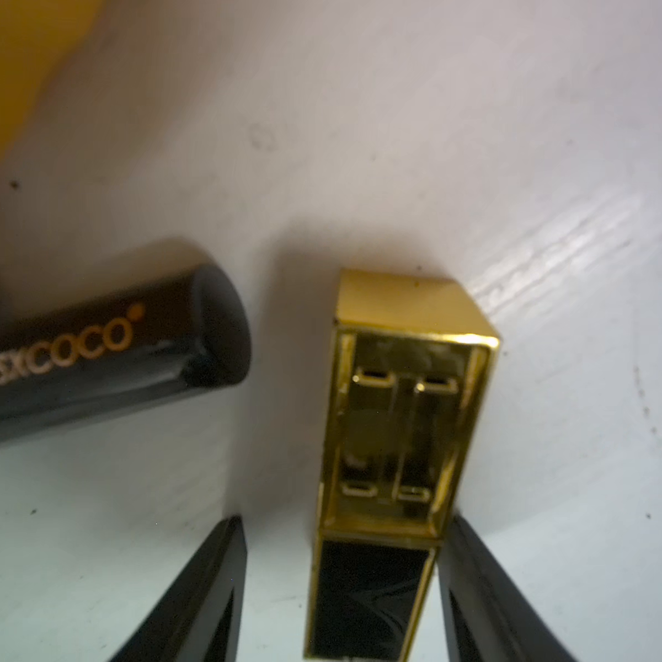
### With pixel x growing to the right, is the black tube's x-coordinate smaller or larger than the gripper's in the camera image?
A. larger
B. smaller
B

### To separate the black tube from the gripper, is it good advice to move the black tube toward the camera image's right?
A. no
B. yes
A

